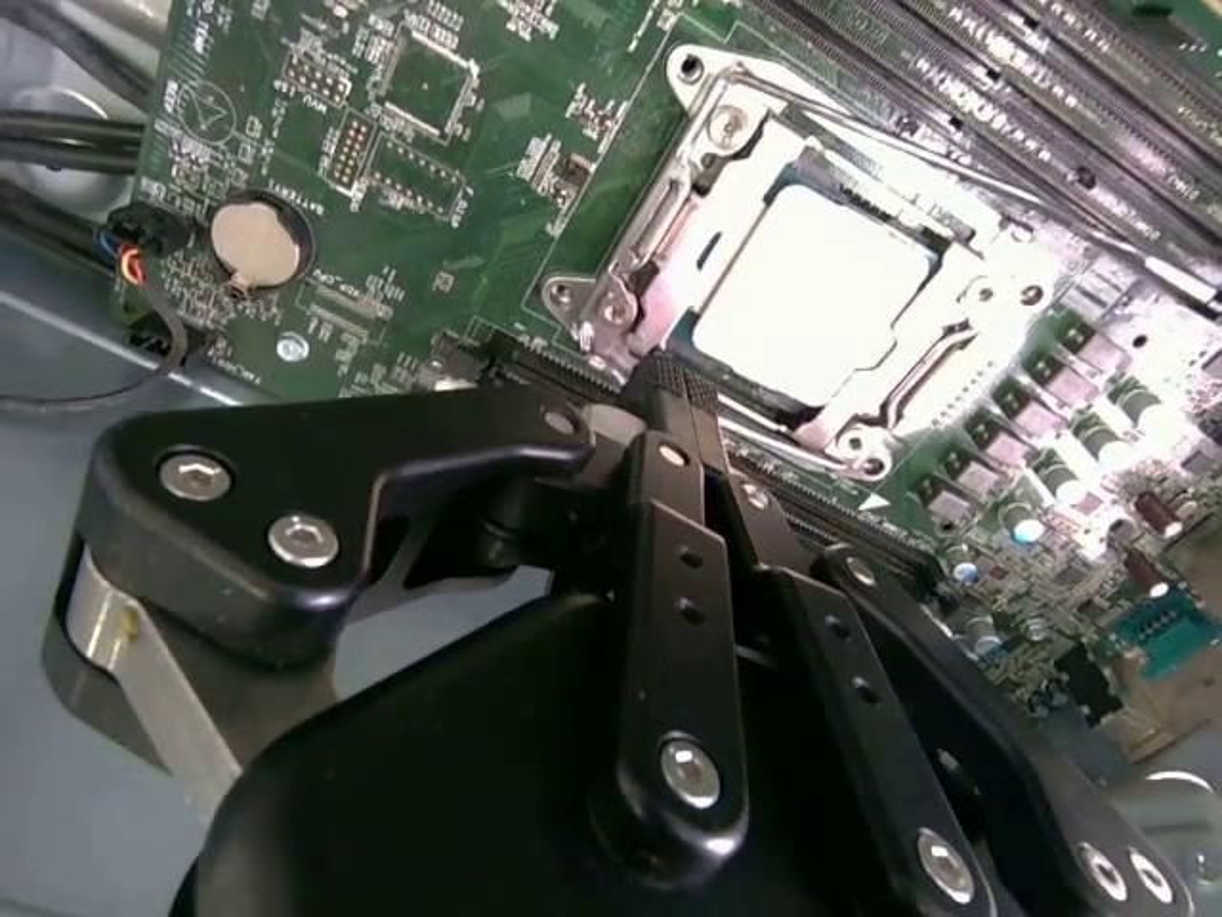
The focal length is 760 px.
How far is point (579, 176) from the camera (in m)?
0.164
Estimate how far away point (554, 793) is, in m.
0.064
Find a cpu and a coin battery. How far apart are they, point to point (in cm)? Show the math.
Cpu: at (827, 289), depth ≈ 16.7 cm
Coin battery: at (258, 241), depth ≈ 17.0 cm
Offset in the image plane ≈ 12.8 cm
Depth offset = 17.0 - 16.7 = 0.3 cm
Distance = √(offset in the image plane² + depth offset²) = √(12.8² + 0.3²) = 12.8 cm
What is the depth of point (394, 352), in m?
0.190
